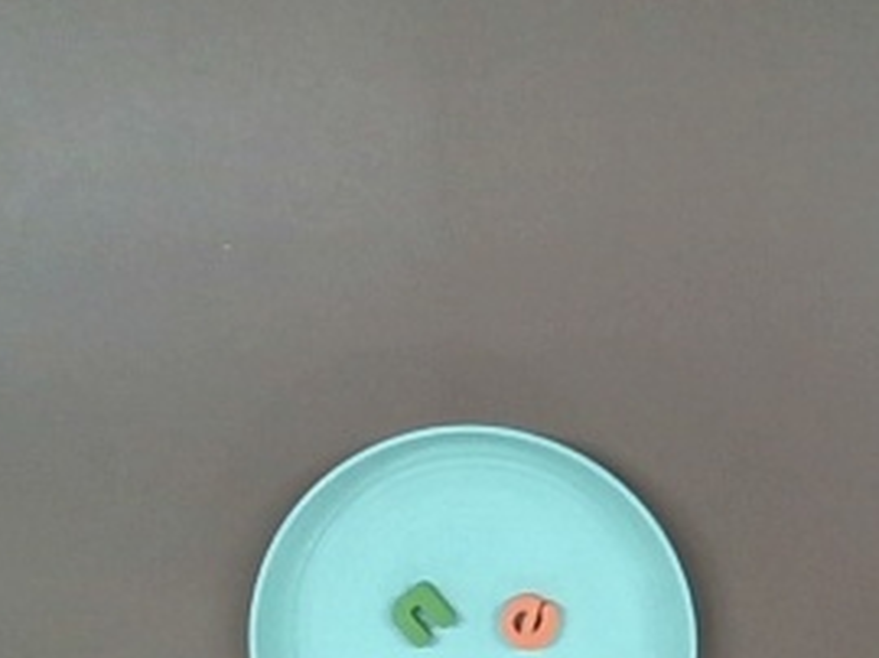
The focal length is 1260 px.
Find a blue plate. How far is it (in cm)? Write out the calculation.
Pixel: (496, 519)
Opposite edges: (252, 643), (695, 643)
Span in pixels = 695 - 252 = 443 px
Actual span ~ 19.8 cm
Depth = focal length * actual span / span in pixels = 1260 * 19.8 / 443 = 56.3 cm
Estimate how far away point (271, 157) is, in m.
0.554
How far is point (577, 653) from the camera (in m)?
0.578
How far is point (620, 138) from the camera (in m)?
0.548
